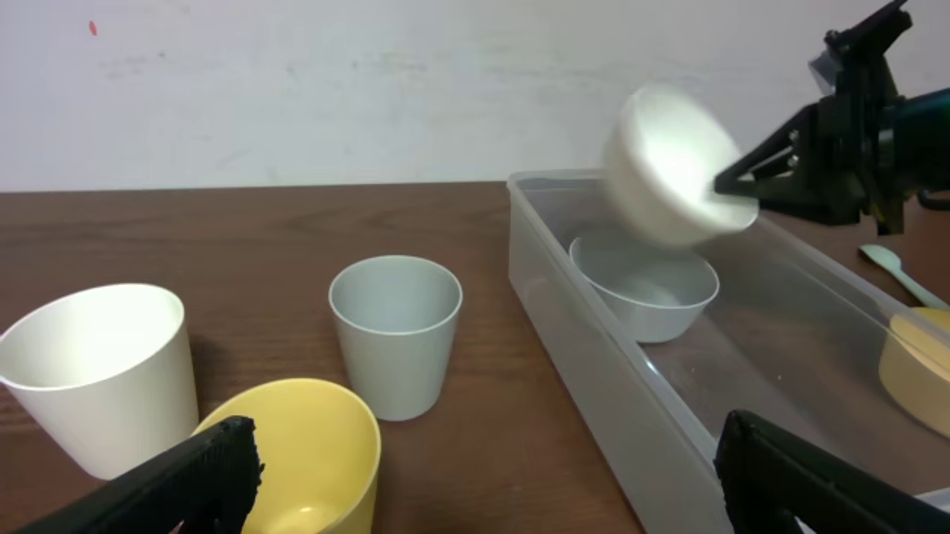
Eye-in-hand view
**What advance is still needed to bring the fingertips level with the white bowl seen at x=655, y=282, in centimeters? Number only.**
30.9

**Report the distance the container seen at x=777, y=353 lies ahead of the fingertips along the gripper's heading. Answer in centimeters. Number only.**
22.4

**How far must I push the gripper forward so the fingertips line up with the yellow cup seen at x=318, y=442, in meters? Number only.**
0.101

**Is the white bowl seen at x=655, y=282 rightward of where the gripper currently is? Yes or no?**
yes

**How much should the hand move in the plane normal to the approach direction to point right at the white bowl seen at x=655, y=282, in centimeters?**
right: 15.8 and down: 12.8

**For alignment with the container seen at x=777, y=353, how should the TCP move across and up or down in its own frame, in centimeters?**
right: 22.5 and down: 14.4

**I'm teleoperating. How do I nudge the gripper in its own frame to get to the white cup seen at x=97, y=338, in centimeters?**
left: 21.2, down: 8.1 and forward: 15.0

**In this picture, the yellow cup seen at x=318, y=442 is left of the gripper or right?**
left

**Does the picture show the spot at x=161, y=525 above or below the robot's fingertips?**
below

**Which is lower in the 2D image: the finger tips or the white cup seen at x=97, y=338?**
the finger tips

